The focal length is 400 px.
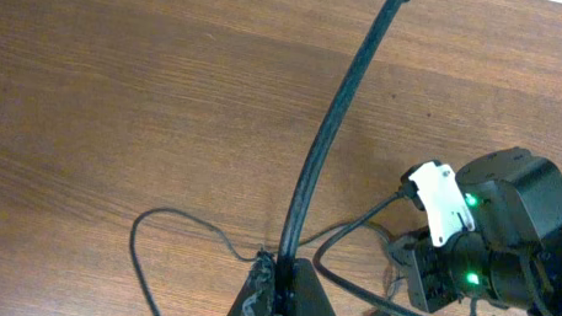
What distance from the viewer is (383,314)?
18.19 inches

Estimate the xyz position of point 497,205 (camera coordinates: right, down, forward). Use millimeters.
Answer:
(151, 33, 276)

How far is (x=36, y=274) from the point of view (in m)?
0.46

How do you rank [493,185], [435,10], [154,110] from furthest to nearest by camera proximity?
[435,10] > [154,110] > [493,185]

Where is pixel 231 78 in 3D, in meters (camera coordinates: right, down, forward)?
(-0.063, -0.103, 0.508)

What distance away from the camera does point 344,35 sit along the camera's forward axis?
0.53m

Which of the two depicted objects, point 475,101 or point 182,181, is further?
point 475,101

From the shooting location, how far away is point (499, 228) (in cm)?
28.3

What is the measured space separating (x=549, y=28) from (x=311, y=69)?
34.4 cm

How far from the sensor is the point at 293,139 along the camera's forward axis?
1.630ft

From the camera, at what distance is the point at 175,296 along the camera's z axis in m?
0.46

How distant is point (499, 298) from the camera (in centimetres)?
31.1

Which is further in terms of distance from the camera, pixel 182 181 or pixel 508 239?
pixel 182 181

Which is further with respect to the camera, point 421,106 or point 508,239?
point 421,106

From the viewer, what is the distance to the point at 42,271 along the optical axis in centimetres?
45.9

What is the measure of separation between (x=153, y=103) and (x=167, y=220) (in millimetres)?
145

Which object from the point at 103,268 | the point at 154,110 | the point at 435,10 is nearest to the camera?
the point at 103,268

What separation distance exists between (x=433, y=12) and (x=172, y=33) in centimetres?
35.4

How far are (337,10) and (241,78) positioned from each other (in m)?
0.16

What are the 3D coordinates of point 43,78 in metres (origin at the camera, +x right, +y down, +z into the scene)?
(-0.296, -0.100, 0.499)

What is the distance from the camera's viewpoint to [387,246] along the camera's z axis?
1.562 feet

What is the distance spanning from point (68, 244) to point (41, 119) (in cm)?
15.5

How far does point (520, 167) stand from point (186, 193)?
1.150 feet
